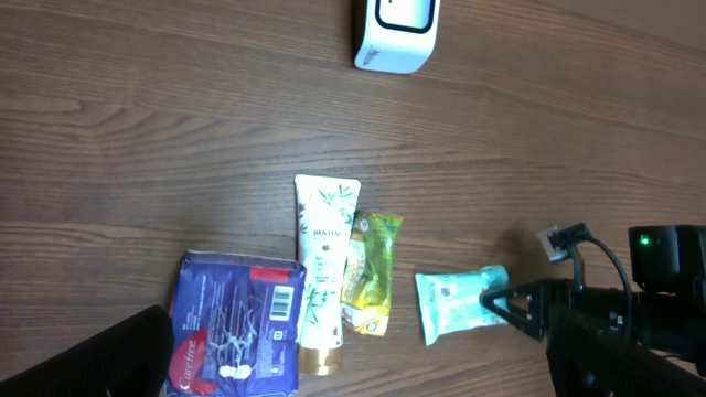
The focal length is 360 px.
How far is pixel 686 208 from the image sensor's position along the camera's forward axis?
625 mm

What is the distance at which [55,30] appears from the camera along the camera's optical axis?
0.357 m

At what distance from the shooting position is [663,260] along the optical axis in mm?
344

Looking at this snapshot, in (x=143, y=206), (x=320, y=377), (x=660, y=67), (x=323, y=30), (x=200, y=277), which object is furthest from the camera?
(x=660, y=67)

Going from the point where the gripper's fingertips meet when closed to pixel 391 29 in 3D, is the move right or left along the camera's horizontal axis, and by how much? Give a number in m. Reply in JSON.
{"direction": "right", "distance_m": 0.042}

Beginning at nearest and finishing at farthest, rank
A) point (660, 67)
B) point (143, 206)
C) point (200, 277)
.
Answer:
point (200, 277) → point (143, 206) → point (660, 67)

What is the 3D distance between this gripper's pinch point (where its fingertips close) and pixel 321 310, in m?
0.290

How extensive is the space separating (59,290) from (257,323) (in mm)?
195

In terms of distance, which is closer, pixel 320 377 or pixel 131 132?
pixel 131 132

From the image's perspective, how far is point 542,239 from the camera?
0.427 m

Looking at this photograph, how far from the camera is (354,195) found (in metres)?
0.421

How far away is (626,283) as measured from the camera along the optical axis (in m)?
0.372

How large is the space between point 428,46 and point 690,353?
1.306 ft

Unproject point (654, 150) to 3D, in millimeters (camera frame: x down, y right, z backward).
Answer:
(-86, 518, -612)

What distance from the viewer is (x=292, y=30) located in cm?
43.2

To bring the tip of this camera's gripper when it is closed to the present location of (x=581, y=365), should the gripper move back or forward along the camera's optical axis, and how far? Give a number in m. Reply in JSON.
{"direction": "back", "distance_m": 0.019}

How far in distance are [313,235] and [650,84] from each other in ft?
2.142

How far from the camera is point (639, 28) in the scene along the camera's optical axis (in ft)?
2.037

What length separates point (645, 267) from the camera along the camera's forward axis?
1.168ft

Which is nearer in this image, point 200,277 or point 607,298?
point 200,277

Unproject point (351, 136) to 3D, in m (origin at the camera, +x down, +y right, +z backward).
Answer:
(-0.079, -0.004, -0.445)

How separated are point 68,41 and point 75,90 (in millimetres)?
52

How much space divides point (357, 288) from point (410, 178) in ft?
0.531

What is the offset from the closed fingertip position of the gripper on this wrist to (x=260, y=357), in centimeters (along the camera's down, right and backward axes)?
(11.6, -8.8, -24.3)

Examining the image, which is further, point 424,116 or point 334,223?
point 424,116

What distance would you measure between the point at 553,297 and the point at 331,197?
0.877ft

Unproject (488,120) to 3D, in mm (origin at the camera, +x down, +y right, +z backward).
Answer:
(-113, 190, -509)
